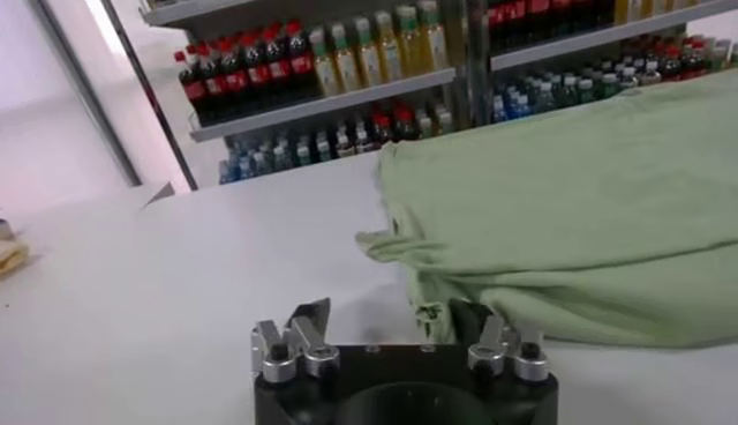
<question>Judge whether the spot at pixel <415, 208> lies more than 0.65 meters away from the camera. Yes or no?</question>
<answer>No.</answer>
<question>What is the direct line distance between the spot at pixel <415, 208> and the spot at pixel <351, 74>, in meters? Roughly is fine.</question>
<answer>0.97 meters.</answer>
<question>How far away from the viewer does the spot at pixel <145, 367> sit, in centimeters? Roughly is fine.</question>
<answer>26 centimeters.</answer>
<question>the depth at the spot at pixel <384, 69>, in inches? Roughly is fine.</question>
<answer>48 inches.</answer>
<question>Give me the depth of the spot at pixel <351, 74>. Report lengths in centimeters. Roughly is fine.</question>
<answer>121 centimeters.</answer>
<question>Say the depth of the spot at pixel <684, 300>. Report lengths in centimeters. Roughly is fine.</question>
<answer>21 centimeters.</answer>
